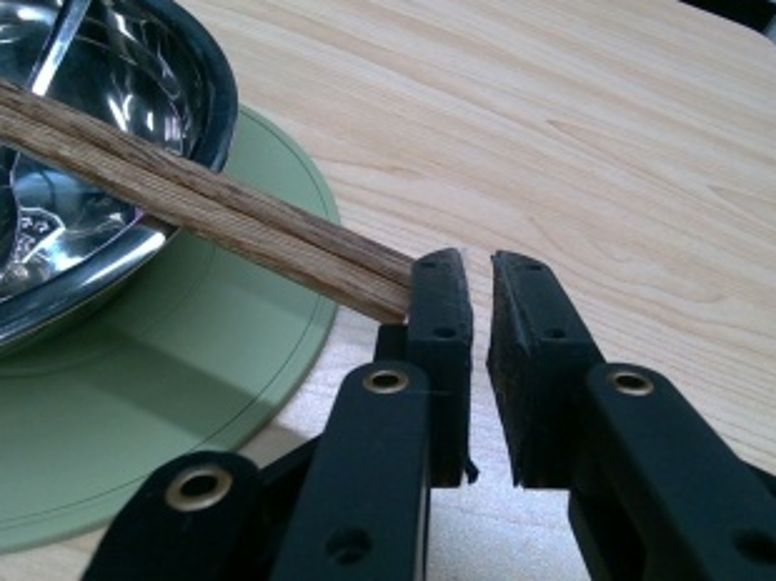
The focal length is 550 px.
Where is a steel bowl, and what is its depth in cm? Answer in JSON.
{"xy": [143, 76], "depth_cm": 15.2}
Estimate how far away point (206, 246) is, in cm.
16.1
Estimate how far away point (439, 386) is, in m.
0.079
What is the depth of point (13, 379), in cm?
12.9
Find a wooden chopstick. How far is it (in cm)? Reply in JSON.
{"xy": [341, 264], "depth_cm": 9.6}
